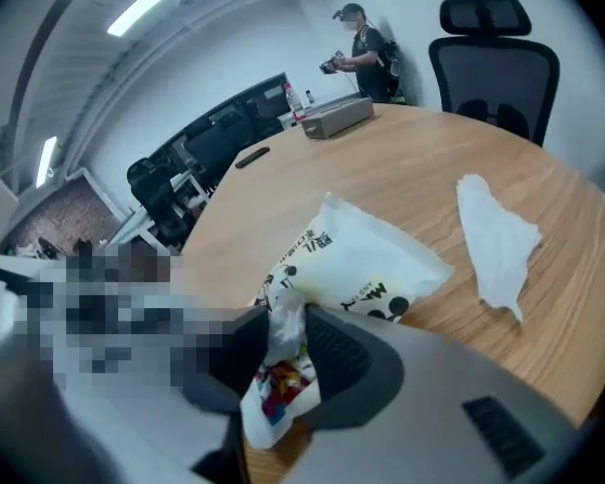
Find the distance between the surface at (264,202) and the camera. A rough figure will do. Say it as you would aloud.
thirty-one centimetres

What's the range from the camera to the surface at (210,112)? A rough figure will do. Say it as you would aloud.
one hundred ninety-one centimetres

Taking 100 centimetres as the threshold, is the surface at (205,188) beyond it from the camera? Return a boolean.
true

